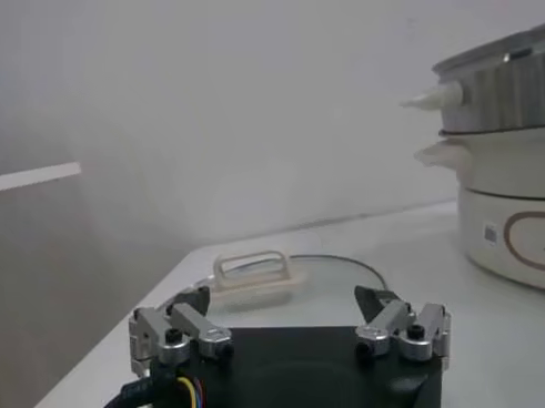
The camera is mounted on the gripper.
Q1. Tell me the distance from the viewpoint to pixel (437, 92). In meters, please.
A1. 0.35

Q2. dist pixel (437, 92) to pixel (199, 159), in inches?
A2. 19

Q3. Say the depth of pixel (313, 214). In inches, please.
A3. 28

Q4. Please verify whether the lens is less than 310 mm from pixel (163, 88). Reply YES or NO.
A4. NO

